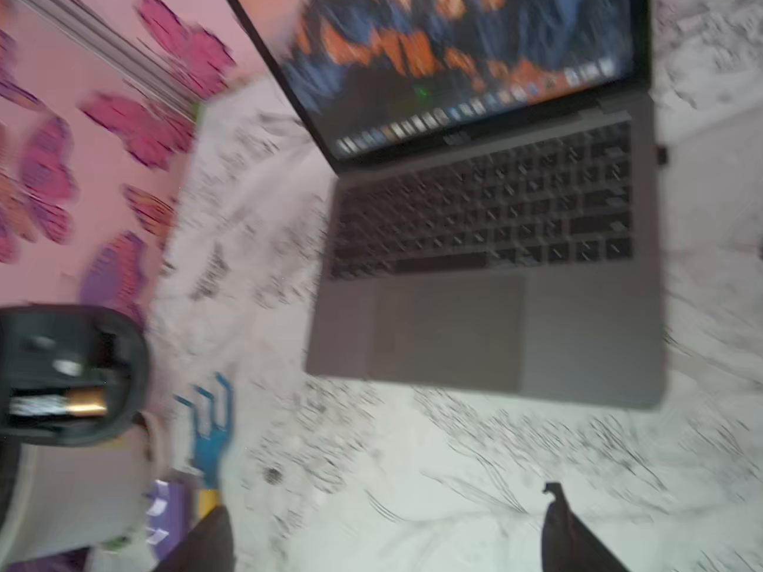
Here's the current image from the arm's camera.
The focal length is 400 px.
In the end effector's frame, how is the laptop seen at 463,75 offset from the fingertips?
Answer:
6.1cm right, 9.8cm up, 30.6cm forward
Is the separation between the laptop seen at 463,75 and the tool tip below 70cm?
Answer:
Yes
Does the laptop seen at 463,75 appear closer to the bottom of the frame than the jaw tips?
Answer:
No
